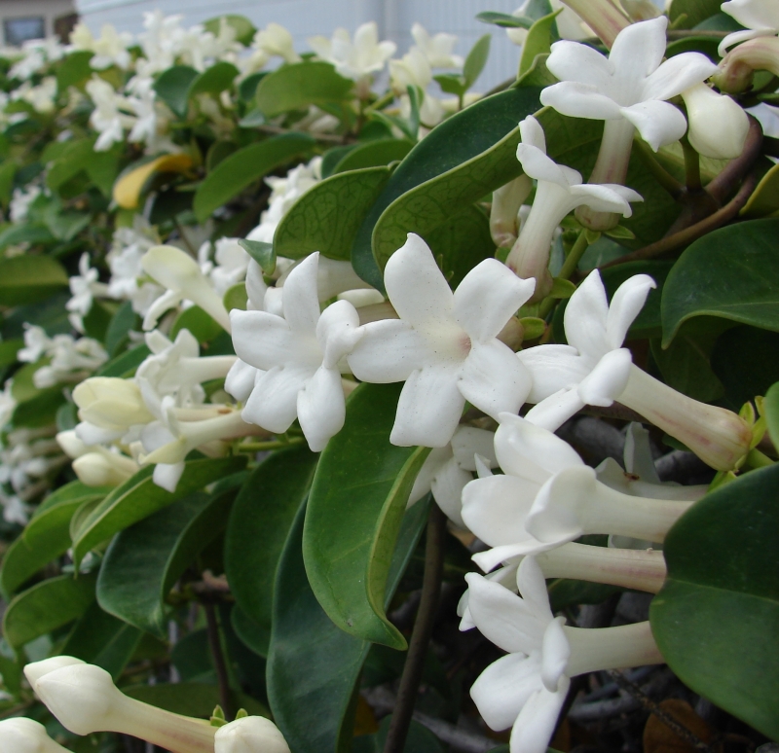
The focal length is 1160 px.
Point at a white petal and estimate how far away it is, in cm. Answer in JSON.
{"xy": [417, 283], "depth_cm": 23.2}
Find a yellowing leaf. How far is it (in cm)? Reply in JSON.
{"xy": [142, 174], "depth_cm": 60.0}
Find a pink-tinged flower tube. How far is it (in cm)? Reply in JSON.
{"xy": [622, 377], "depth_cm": 20.7}
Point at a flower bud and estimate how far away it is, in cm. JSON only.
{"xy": [111, 403], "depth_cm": 32.4}
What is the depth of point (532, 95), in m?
0.281
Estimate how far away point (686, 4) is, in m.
0.349
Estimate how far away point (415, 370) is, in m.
0.238
